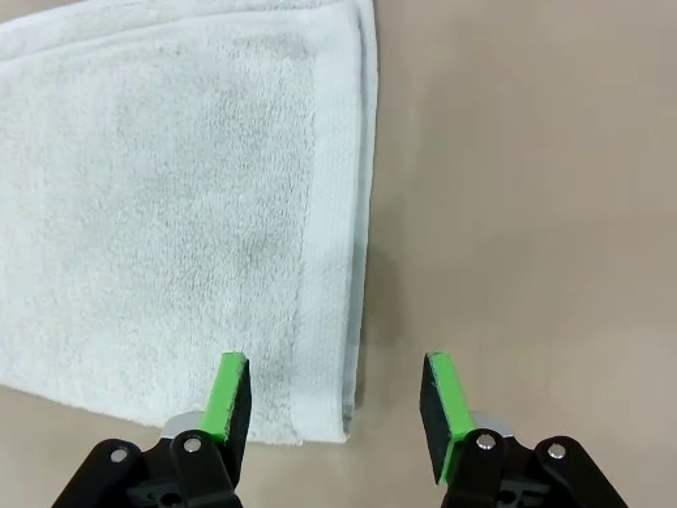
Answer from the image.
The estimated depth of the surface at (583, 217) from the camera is 0.16 metres.
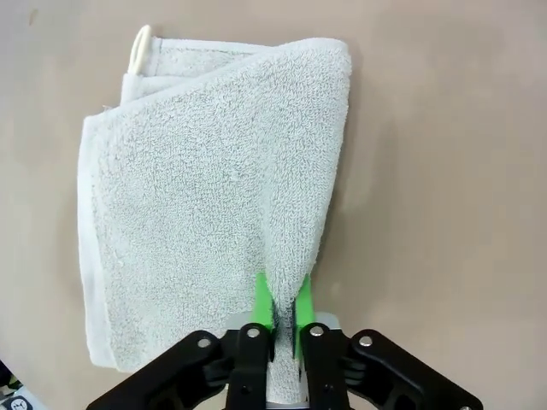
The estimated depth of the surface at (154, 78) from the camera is 0.18 metres.
